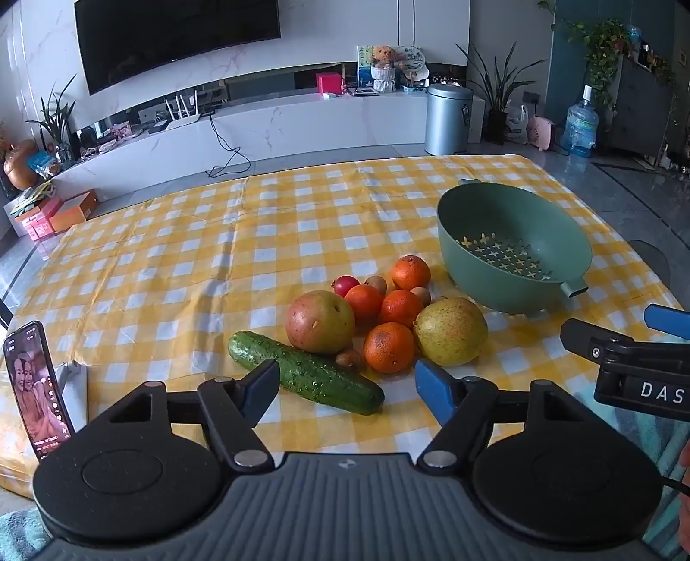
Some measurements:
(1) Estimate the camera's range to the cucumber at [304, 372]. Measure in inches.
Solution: 10.3 inches.
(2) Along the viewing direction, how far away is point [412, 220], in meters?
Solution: 0.474 meters.
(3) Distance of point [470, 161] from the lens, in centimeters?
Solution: 63.6 centimeters.
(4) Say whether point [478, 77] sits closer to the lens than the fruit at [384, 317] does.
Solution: Nope.
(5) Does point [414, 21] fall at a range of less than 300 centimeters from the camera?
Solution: Yep.
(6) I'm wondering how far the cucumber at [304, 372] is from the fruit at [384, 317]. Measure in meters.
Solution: 0.095 meters.
